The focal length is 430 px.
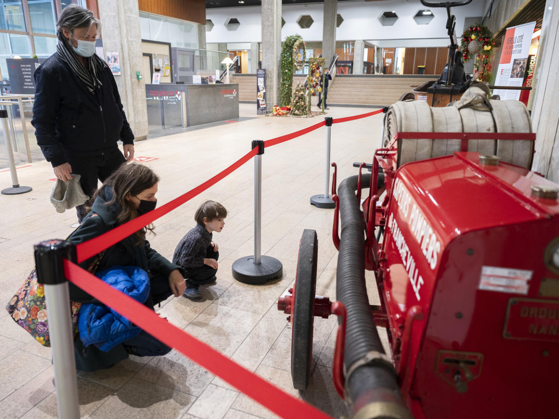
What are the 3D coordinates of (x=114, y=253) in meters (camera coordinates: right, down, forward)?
(-0.81, 0.22, 2.10)

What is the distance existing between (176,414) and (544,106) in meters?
4.10

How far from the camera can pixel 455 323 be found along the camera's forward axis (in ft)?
4.30

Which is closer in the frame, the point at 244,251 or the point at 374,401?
the point at 374,401

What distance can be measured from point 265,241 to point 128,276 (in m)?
1.95

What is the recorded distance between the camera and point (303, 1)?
27.7 m

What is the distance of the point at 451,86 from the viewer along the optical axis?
5773 millimetres

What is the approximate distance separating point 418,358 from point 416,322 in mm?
120

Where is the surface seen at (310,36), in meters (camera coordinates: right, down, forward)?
(2.07, -11.65, 28.92)

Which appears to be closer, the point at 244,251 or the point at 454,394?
the point at 454,394

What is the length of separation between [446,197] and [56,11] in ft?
52.4

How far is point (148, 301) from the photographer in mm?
2197

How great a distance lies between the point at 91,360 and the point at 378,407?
1514 mm

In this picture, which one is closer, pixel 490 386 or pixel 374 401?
pixel 374 401

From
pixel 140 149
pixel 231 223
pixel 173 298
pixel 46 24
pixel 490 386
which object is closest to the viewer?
pixel 490 386

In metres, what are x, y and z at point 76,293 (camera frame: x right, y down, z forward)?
(-0.90, 0.37, 1.91)

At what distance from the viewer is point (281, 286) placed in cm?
308

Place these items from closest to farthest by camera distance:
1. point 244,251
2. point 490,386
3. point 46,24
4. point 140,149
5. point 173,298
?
point 490,386 → point 173,298 → point 244,251 → point 140,149 → point 46,24

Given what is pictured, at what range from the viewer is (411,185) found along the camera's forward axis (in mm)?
1869

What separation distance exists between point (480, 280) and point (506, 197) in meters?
0.33

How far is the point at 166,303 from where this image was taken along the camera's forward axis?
2.85 m

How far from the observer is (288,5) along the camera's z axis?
28703 millimetres

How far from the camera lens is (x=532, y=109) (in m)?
4.85
